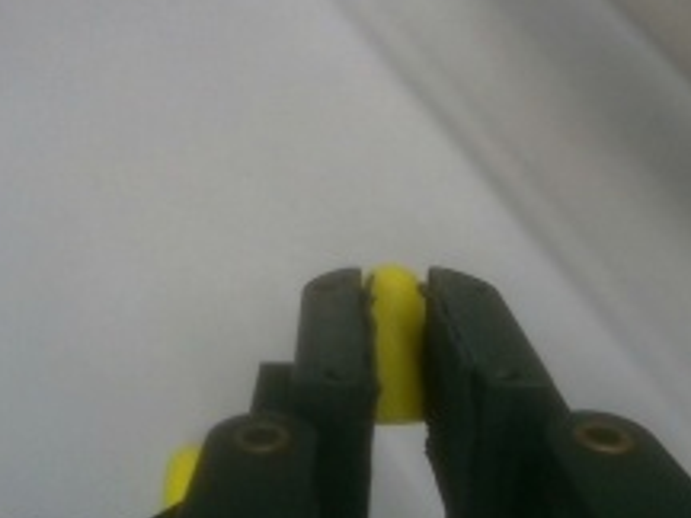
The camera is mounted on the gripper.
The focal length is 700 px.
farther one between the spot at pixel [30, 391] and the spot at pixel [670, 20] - The spot at pixel [670, 20].
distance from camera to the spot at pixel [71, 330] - 15.6 centimeters.
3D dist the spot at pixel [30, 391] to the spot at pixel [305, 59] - 10.5 centimeters.
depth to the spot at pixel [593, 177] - 17.0 centimeters.
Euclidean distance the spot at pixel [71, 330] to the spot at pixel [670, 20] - 16.9 centimeters.
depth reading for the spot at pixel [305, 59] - 18.1 centimeters.
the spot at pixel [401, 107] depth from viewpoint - 17.6 centimeters.
